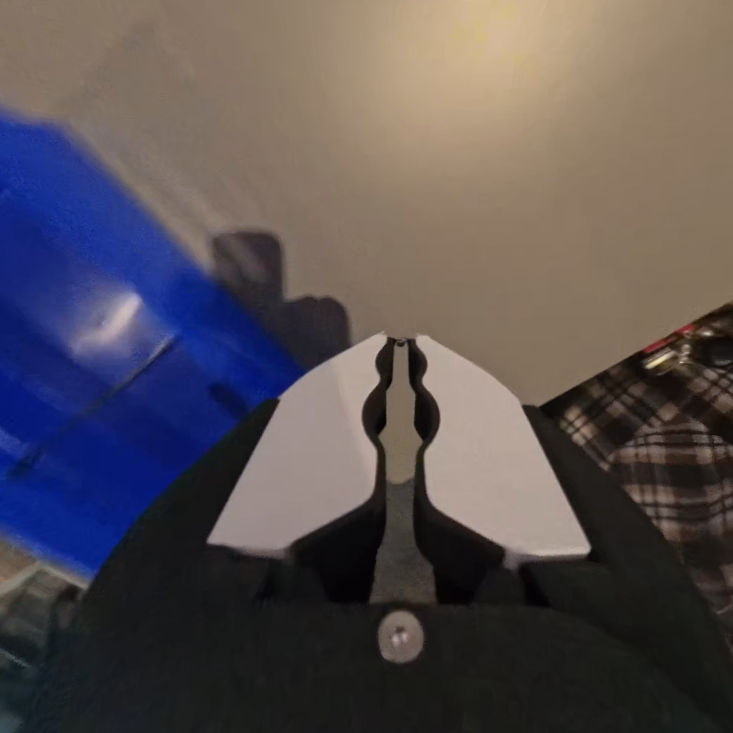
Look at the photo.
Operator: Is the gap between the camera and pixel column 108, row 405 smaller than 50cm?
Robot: yes
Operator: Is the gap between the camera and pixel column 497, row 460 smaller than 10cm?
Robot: yes
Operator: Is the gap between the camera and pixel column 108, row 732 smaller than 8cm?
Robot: yes
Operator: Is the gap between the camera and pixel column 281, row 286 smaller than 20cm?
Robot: no
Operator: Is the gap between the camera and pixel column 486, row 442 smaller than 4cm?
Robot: no
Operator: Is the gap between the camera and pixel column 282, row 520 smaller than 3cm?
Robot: no
